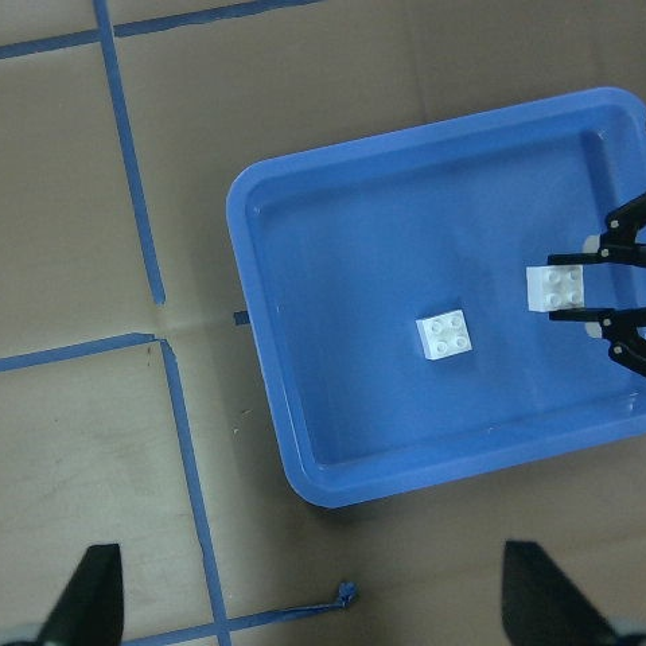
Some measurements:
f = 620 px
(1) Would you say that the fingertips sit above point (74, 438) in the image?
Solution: No.
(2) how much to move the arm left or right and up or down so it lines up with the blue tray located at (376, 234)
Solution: 7.4 centimetres right and 9.3 centimetres up.
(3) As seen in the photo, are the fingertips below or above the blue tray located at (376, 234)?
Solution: Below.
